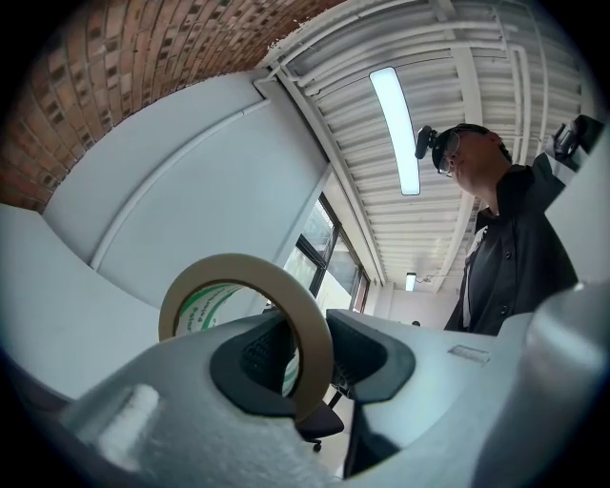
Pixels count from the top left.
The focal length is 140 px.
For this image, determine the depth of the roll. Answer in feet. Return JSON.
Answer: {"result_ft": 0.3}
Find the depth of the point at [399, 148]. Answer in feet. Return JSON.
Answer: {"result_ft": 3.3}
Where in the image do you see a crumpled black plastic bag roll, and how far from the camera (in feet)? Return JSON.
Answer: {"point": null, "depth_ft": null}
